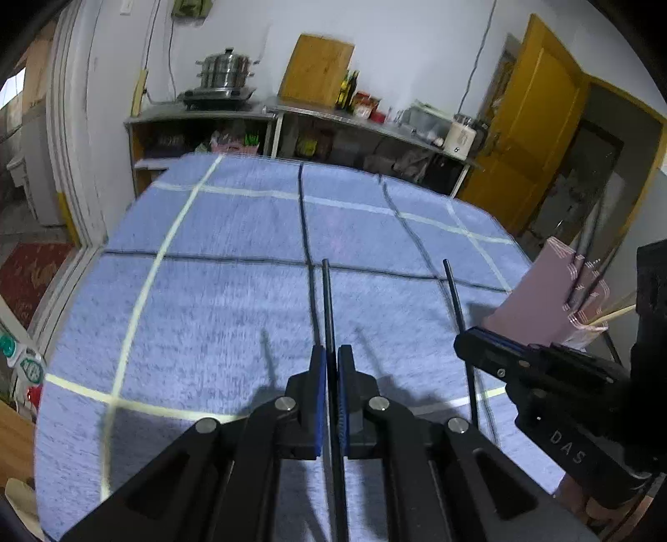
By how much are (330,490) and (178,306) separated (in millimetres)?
188

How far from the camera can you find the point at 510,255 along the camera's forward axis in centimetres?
44.2

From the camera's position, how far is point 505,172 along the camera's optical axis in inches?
49.29

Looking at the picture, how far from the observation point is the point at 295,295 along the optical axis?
9.37 inches

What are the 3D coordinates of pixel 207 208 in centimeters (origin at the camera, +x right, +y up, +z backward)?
(-16.0, 10.2, -29.8)

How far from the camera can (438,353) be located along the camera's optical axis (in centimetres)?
23.2

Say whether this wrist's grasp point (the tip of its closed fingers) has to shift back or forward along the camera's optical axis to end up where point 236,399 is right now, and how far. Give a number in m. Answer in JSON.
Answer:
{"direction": "forward", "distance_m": 0.030}

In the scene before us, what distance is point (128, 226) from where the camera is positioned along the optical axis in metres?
0.238

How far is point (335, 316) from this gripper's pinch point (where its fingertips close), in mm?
103

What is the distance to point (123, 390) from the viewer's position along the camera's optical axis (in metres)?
0.132

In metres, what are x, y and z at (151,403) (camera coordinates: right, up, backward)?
(-0.127, -0.083, -0.136)

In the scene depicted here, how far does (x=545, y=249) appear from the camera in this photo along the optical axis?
0.195 metres

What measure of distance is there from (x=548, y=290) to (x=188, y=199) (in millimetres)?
448

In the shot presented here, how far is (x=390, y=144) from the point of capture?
4.416 feet

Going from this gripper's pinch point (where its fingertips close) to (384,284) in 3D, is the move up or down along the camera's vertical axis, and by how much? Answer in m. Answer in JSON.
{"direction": "up", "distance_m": 0.037}

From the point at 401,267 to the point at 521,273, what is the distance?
0.310 m

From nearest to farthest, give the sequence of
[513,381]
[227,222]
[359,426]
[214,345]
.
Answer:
[359,426] → [513,381] → [214,345] → [227,222]

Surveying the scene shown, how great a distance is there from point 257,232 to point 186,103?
1035 millimetres

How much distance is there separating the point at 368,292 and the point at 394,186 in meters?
0.312

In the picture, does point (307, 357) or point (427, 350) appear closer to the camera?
point (307, 357)

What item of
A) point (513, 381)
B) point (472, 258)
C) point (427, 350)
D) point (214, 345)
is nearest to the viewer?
point (513, 381)

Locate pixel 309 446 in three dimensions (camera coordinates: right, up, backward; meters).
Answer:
(-0.006, -0.048, -0.066)

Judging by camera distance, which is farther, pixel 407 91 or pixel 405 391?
pixel 407 91

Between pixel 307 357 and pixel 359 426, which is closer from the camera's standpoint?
pixel 359 426

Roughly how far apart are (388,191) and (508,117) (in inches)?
52.60

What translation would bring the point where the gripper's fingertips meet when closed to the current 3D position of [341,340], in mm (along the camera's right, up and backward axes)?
(10, -12, -87)

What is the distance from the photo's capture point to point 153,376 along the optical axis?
149mm
